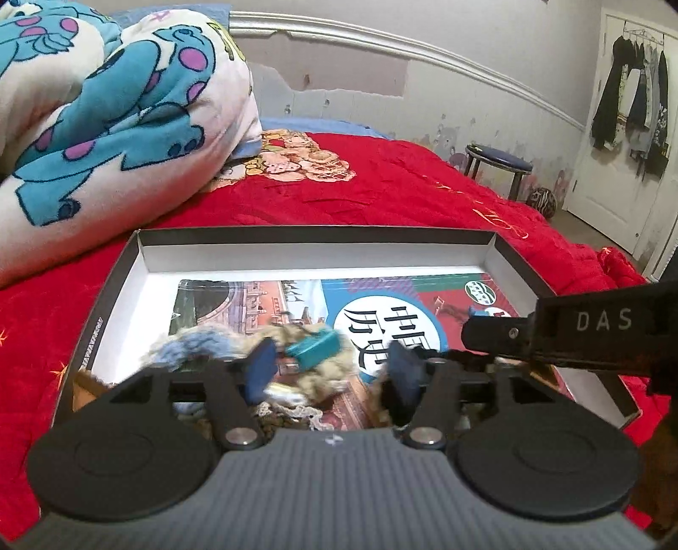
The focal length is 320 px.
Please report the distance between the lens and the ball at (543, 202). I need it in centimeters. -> That's 180.8 centimeters.
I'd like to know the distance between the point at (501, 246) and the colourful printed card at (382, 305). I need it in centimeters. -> 14.1 centimeters
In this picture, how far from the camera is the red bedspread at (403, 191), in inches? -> Maybe 16.8 inches.
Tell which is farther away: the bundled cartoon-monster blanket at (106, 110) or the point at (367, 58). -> The point at (367, 58), I'd say.
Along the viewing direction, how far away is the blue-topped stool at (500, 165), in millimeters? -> It's roughly 1053 millimeters from the lens.
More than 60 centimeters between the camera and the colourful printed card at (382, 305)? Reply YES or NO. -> NO.
